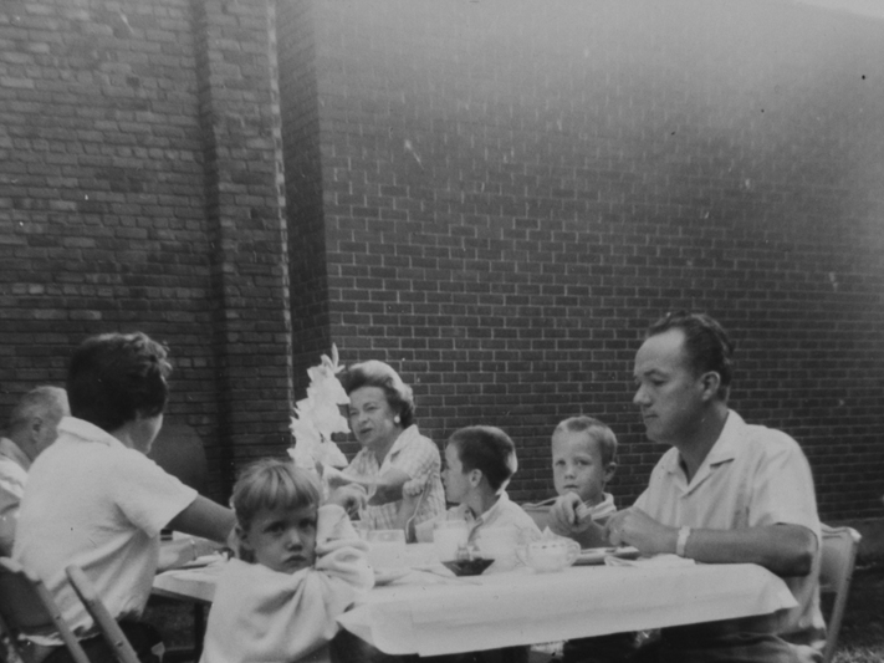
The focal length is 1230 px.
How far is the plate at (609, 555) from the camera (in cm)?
347.3
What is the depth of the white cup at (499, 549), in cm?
339.8
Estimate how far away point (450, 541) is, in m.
3.65
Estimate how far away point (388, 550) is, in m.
3.71
